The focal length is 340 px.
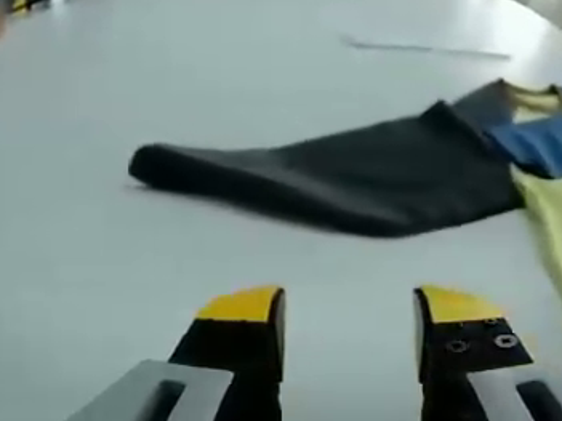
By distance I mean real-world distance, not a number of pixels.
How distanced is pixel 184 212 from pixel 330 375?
14.8 centimetres

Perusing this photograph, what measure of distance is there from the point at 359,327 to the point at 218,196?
0.440ft

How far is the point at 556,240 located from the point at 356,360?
0.579 feet

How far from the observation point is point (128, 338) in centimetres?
17.9

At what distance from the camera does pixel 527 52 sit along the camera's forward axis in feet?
1.552

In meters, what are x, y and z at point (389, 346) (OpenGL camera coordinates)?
(0.056, -0.078, -0.172)

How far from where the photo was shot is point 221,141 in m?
0.295

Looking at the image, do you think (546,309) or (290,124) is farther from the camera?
(290,124)

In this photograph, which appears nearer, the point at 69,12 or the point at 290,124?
the point at 290,124

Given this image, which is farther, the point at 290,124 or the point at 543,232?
the point at 290,124

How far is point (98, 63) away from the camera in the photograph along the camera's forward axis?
429mm

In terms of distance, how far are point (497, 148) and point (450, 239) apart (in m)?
0.128

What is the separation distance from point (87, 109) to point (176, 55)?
0.156 meters

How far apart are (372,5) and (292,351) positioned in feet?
2.234

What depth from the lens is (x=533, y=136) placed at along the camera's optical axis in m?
0.279

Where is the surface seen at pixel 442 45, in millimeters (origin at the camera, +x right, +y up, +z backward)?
(256, 262, -455)

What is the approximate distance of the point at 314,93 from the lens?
34.8 cm

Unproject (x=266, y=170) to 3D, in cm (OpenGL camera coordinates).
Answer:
(-1.1, 2.9, -24.7)

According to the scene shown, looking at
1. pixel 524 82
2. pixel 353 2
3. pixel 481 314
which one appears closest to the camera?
pixel 481 314

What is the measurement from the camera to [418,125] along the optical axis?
0.301 metres

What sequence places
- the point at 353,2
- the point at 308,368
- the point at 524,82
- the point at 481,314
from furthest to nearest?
the point at 353,2 > the point at 524,82 > the point at 308,368 > the point at 481,314

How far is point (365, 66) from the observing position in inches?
15.62

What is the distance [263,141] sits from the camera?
0.965 feet
